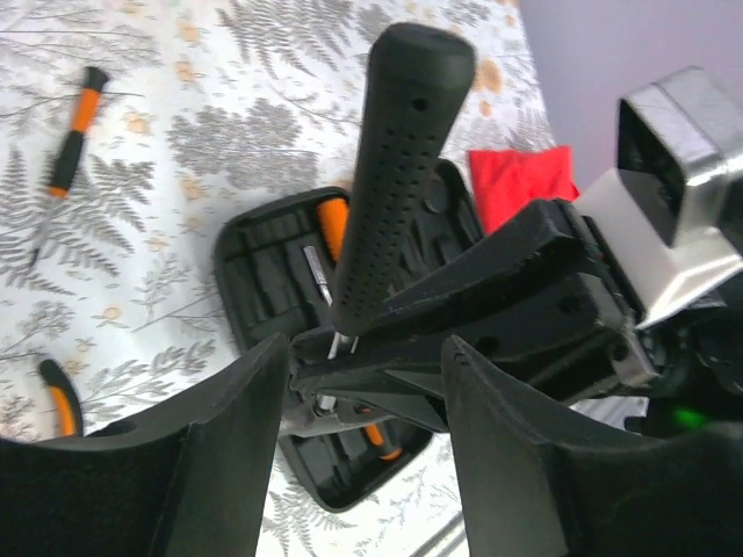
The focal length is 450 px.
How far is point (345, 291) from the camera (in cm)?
14.4
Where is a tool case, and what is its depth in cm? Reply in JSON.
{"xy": [269, 293], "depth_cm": 35.1}
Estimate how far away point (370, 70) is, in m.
0.09
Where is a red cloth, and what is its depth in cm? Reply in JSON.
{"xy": [509, 179], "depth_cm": 54.9}
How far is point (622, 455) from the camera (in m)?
0.04
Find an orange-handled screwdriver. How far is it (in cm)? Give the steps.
Position in the image: (67, 159)
Endpoints: (35, 262), (98, 68)
Apparent span = √((98 − 35)² + (262 − 68)²) = 204 px
Actual span ≈ 14.0 cm
Distance from the camera = focal length × actual span / apparent span = 450 × 14.0 / 204 = 30.9 cm
